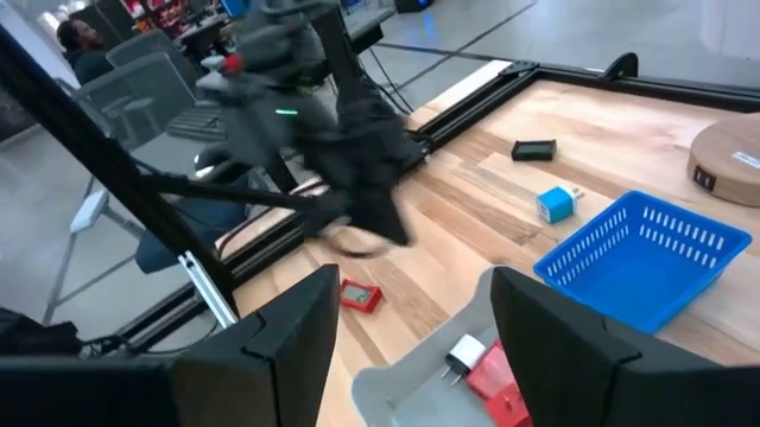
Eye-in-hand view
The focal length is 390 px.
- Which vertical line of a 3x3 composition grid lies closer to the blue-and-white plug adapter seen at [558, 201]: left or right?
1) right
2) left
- 1)
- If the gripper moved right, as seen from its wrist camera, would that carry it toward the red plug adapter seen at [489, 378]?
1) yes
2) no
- 1)
